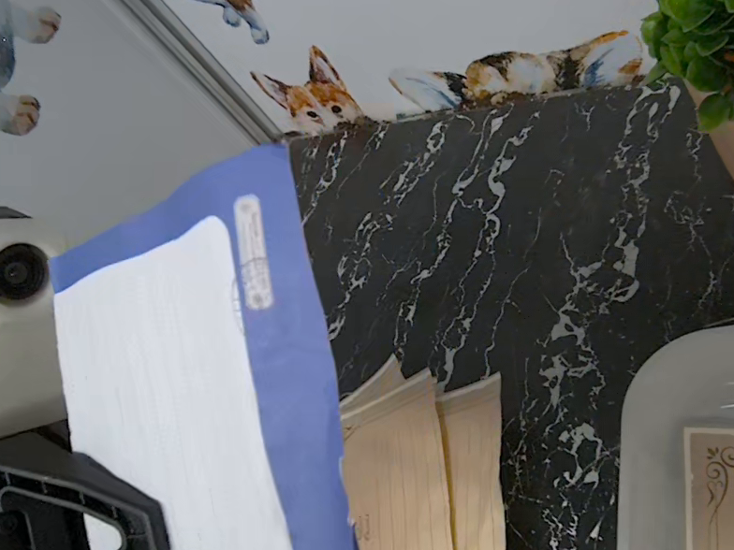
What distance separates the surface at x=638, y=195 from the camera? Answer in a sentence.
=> Along the camera's viewing axis, the surface at x=638, y=195 is 0.491 metres out.
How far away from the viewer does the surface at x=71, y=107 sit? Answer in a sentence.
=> Seen from the camera, the surface at x=71, y=107 lies at a depth of 0.766 metres.
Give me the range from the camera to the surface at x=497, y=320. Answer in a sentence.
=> The surface at x=497, y=320 has a depth from the camera of 0.515 metres.
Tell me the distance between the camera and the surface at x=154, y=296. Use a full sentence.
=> The distance from the camera to the surface at x=154, y=296 comes out to 0.191 metres.
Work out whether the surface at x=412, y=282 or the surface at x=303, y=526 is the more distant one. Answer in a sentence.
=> Measured from the camera, the farther of the surface at x=412, y=282 and the surface at x=303, y=526 is the surface at x=412, y=282.
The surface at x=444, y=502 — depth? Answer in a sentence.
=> The surface at x=444, y=502 lies at roughly 0.427 metres from the camera.
